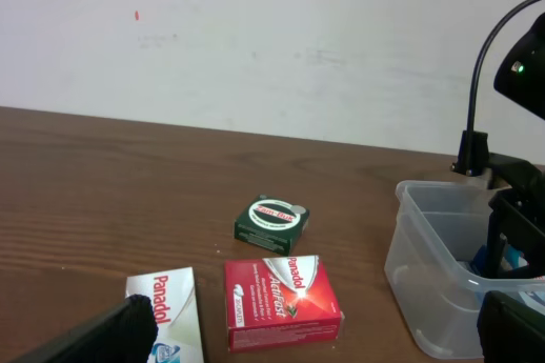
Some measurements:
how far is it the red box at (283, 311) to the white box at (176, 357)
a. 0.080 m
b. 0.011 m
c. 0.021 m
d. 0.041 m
a
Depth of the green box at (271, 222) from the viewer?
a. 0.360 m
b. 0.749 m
a
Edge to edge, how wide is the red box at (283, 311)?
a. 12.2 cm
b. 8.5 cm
b
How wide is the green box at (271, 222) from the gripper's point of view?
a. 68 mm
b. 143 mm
a
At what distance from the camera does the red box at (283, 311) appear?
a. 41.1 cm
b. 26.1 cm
b
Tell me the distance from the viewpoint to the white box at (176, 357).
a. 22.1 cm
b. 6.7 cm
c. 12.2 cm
a
